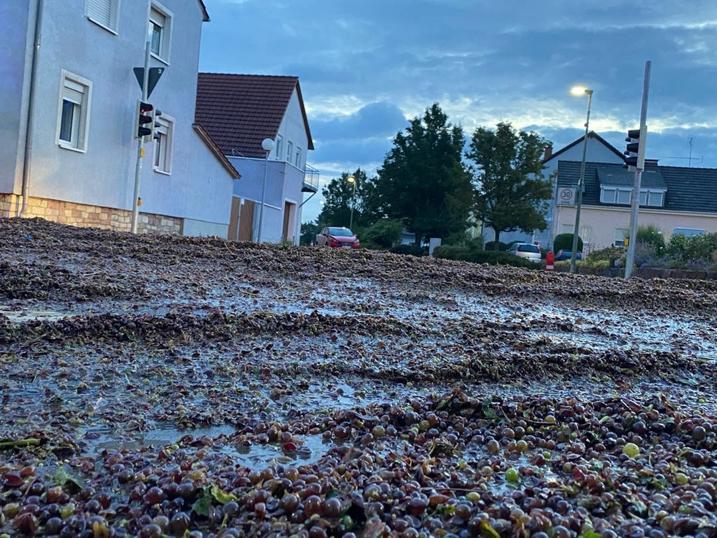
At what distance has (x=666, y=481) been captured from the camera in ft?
7.67

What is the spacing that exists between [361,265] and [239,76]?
97.2ft

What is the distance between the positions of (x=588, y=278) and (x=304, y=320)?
23.3ft

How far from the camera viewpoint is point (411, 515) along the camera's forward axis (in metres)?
2.02

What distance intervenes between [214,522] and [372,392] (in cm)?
174

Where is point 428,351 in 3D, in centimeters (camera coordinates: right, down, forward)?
(45, 53, 463)

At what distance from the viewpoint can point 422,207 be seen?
62439 millimetres

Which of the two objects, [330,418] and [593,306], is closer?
[330,418]

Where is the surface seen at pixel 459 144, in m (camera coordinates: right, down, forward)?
(9.12, -11.25, 64.81)

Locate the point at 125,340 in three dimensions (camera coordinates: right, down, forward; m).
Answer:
(-1.41, 0.43, 4.27)

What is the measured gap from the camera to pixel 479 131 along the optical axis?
45.9 metres

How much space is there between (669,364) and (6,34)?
14552 millimetres

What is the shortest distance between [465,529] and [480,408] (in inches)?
49.3

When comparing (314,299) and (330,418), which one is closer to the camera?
(330,418)

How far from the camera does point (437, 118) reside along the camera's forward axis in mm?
64976

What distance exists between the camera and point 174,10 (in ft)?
66.7

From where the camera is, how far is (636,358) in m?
4.68

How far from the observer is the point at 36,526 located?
1.91 metres

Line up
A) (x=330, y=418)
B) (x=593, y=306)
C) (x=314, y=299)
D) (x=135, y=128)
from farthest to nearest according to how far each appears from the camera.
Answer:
1. (x=135, y=128)
2. (x=593, y=306)
3. (x=314, y=299)
4. (x=330, y=418)

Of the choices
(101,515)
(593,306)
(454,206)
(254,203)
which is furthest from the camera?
(454,206)

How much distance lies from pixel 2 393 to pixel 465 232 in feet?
162

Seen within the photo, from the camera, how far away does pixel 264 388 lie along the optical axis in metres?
3.52

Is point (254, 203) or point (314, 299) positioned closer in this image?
point (314, 299)
